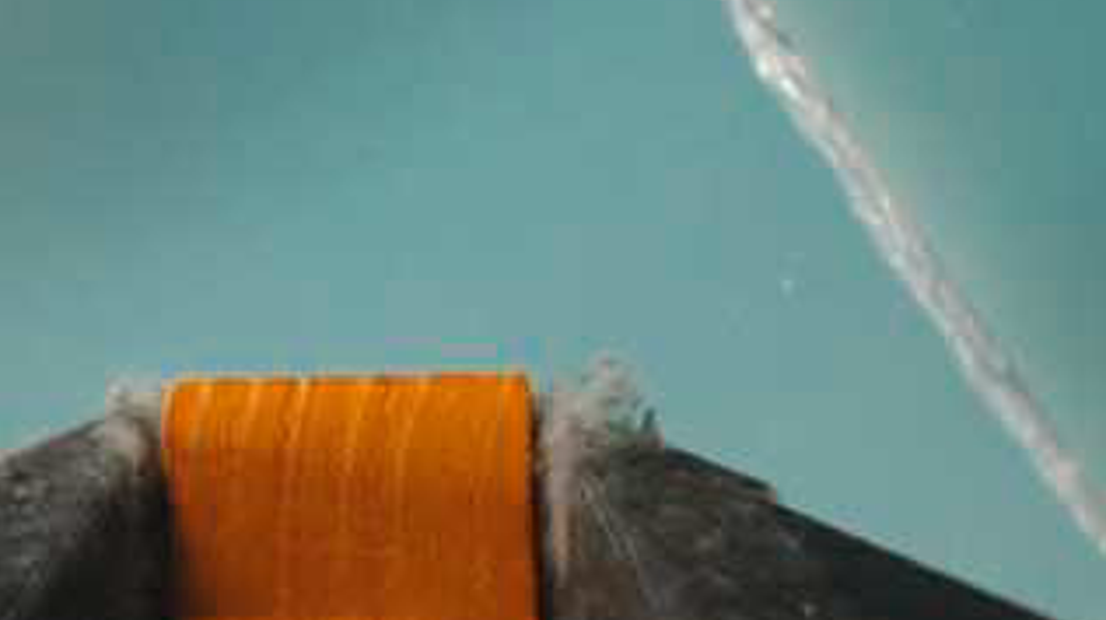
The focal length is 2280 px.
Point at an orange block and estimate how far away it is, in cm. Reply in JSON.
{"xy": [358, 600], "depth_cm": 13.7}
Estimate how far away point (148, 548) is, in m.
0.139
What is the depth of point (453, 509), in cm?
13.7
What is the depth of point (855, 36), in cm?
29.9
